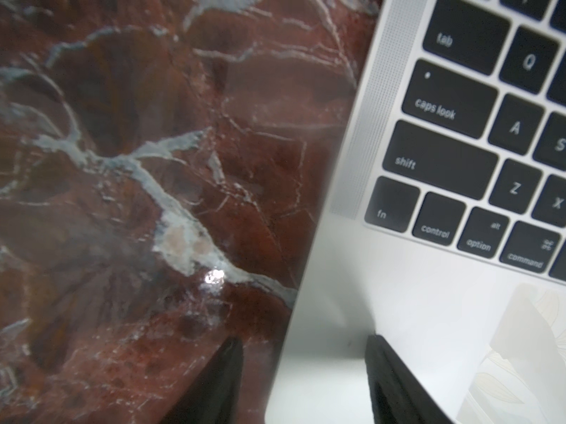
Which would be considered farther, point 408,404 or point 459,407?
point 459,407

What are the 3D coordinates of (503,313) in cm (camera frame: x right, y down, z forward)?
(9.1, 3.9, 9.0)

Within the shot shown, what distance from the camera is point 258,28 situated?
81 millimetres

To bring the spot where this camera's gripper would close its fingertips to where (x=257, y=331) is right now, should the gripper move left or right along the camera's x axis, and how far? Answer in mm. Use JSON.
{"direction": "left", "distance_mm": 19}

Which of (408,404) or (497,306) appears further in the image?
(497,306)

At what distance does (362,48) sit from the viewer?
8.0 centimetres

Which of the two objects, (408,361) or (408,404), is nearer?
(408,404)

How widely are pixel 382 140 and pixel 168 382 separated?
130mm

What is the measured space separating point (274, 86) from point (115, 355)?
12.2 cm

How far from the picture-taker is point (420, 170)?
0.263ft

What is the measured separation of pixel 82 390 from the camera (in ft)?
0.367

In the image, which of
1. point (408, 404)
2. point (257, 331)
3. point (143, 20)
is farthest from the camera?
point (257, 331)

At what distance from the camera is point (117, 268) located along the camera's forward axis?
0.100 meters

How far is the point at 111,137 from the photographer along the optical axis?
0.090 meters

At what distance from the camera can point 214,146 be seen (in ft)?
0.292

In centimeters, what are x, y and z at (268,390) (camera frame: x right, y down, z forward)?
(-0.6, 7.6, 11.0)

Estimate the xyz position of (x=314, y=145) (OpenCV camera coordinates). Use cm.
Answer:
(1.2, -2.3, 8.7)

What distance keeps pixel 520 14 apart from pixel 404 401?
11.7cm

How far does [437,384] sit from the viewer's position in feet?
0.316

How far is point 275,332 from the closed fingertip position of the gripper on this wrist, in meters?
0.014

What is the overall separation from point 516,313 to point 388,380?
2.59 inches

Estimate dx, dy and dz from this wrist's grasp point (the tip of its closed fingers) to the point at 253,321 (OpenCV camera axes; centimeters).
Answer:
(-2.1, -0.6, 0.8)

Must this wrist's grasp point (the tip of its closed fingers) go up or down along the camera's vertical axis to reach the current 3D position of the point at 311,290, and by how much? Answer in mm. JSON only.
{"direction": "up", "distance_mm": 22}

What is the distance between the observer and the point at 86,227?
0.097m

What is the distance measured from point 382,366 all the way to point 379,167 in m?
0.064

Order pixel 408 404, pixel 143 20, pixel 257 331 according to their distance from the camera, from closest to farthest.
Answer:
pixel 408 404
pixel 143 20
pixel 257 331

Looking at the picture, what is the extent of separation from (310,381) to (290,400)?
11 millimetres
